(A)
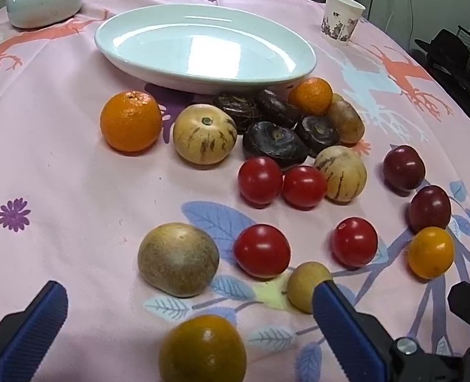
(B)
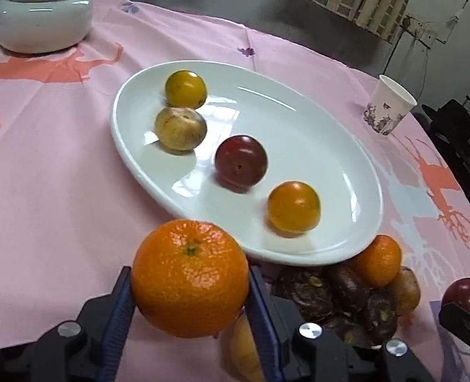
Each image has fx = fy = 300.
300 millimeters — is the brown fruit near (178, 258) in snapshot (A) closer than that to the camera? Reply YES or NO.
YES
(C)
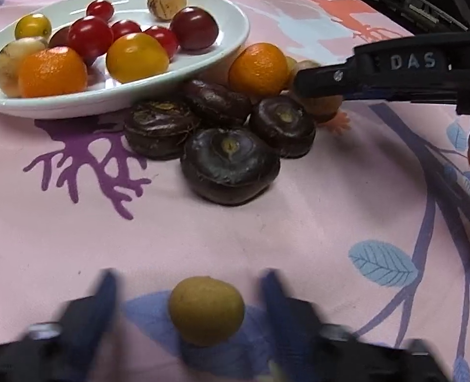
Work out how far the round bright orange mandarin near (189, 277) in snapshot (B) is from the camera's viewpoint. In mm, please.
94
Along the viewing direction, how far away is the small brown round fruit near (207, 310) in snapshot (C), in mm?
92
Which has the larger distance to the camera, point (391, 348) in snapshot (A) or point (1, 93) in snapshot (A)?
point (1, 93) in snapshot (A)
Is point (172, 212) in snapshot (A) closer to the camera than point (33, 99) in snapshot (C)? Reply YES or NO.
NO
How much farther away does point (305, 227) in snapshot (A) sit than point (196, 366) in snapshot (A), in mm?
98
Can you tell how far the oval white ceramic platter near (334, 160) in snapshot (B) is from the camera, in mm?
319
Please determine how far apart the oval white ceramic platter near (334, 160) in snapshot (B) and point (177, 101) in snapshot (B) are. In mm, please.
179
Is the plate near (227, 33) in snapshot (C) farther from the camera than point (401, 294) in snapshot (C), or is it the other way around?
plate near (227, 33) in snapshot (C)
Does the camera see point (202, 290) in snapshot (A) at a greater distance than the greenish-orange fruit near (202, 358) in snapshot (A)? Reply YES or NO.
YES
